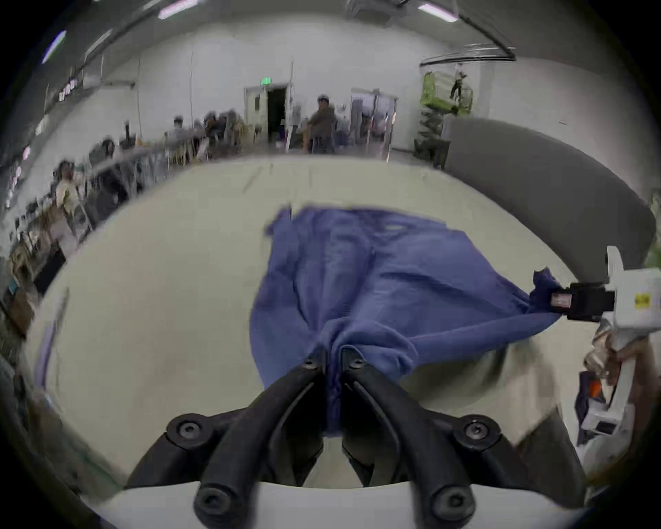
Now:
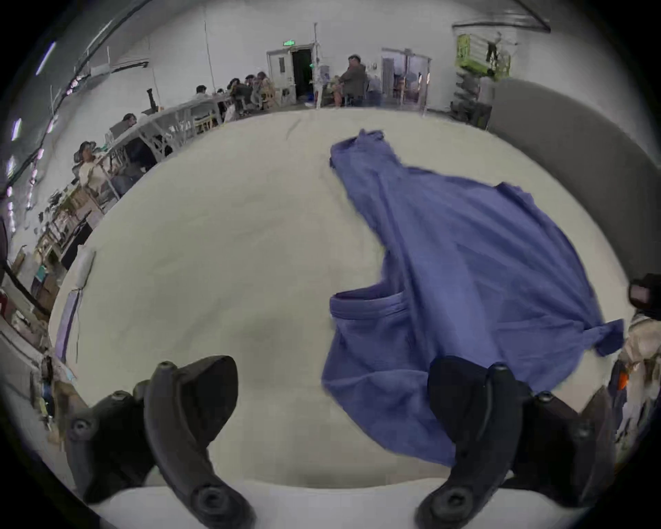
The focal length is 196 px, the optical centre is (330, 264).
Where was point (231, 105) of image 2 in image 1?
[205, 140]
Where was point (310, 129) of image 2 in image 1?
[265, 185]
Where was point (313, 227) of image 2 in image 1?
[244, 304]
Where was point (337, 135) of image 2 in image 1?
[288, 194]
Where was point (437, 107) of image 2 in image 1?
[401, 146]
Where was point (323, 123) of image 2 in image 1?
[279, 177]
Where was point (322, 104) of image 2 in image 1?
[291, 145]
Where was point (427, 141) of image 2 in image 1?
[374, 195]
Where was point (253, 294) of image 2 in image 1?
[196, 362]
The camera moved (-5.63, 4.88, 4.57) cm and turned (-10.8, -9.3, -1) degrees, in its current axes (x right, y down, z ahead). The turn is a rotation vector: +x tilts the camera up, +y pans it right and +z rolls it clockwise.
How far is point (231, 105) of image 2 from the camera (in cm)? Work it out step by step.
In image 1: (205, 140)
Lens distortion: too large to triangulate
Depth by eye ≈ 298.2 cm
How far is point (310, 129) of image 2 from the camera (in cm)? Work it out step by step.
In image 1: (265, 185)
Lens distortion: too large to triangulate
Depth by eye ≈ 54.6 cm
